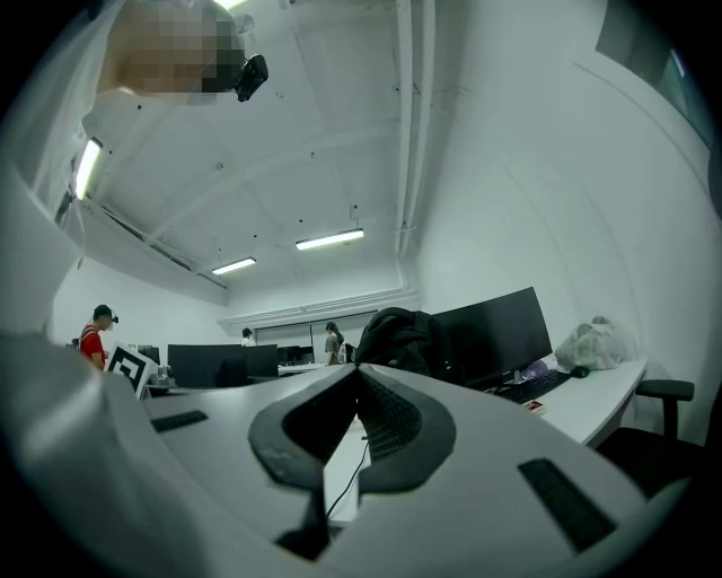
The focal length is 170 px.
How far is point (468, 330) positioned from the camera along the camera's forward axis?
0.694 m

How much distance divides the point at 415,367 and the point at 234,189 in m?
3.150

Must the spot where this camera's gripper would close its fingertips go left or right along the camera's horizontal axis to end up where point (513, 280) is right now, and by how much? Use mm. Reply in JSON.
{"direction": "right", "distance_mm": 1139}

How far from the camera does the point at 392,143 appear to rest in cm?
183.3

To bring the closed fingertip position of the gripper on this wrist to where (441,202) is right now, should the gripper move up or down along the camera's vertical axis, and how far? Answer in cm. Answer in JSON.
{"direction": "up", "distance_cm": 109.8}

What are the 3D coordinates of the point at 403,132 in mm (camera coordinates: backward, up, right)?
(-1272, 1456, 392)

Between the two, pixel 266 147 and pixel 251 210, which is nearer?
pixel 266 147

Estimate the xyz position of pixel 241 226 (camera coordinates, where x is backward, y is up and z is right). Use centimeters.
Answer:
(-278.1, 114.4, -230.2)

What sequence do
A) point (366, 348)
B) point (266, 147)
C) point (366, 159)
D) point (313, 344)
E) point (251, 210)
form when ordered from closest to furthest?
point (366, 348)
point (266, 147)
point (366, 159)
point (251, 210)
point (313, 344)

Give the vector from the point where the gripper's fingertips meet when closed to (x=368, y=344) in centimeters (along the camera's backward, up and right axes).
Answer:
(-42.5, -13.7, 2.7)

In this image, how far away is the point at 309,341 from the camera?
12.775 ft

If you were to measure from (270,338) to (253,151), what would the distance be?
13.296 ft

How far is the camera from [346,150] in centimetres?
189.1

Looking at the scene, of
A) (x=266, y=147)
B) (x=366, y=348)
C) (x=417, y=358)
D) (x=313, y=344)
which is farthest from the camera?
(x=313, y=344)

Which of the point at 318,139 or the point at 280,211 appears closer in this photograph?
the point at 318,139

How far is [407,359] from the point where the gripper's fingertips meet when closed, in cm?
42.4

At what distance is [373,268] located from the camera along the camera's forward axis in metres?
3.697

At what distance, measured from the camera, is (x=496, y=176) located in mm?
917

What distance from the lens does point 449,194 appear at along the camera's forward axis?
1.666 meters

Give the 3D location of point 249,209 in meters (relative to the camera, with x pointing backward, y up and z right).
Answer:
(-2.481, 1.317, -1.928)

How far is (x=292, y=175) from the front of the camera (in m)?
2.100

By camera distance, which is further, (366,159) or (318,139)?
(366,159)

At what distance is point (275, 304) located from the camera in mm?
3913

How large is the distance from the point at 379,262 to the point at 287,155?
2628 mm

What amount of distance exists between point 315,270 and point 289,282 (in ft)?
2.420

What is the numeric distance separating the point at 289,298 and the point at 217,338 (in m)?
2.322

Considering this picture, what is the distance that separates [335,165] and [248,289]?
153.25 inches
